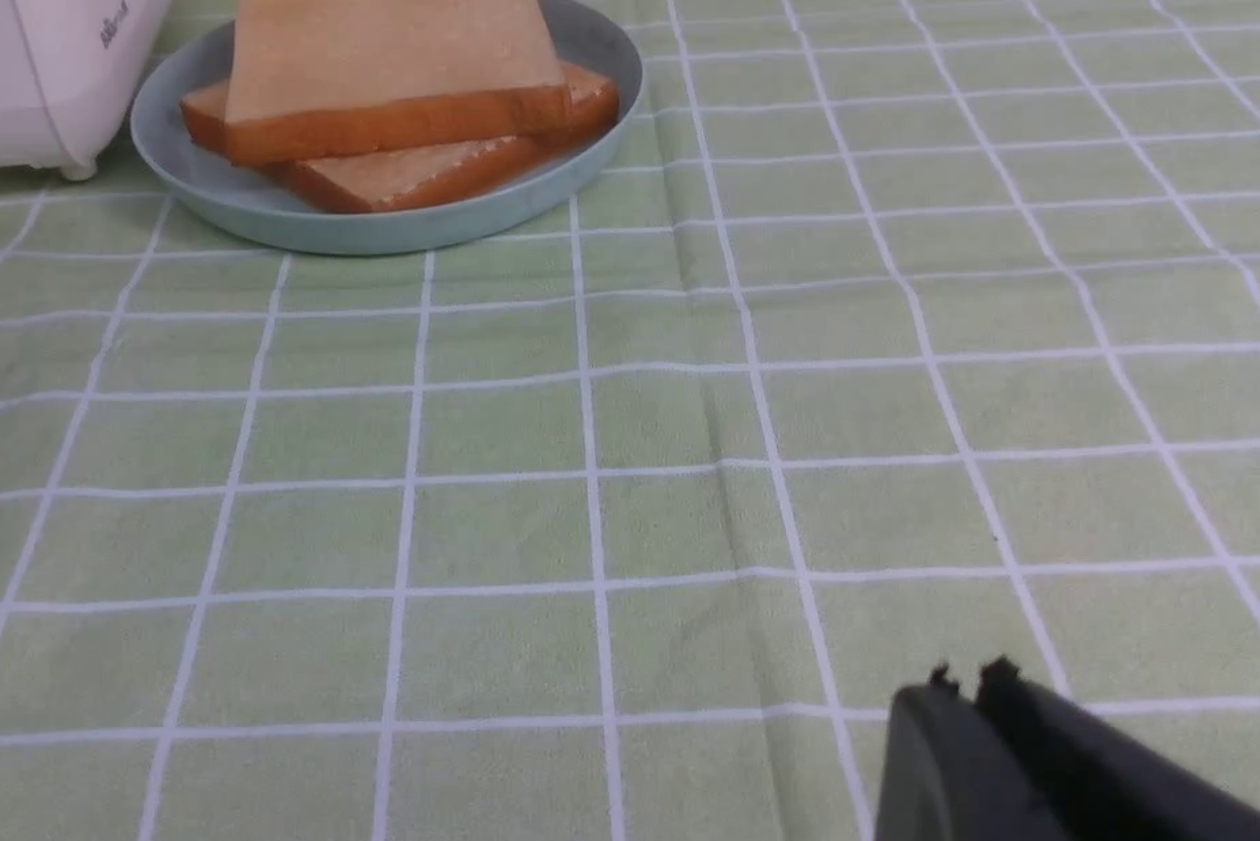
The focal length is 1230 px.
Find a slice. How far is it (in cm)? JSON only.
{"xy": [394, 59], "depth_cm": 44.1}
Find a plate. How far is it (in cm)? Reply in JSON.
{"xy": [224, 192], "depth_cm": 43.7}
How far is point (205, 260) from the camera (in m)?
0.42
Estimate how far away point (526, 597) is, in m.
0.29
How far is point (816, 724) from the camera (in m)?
0.26
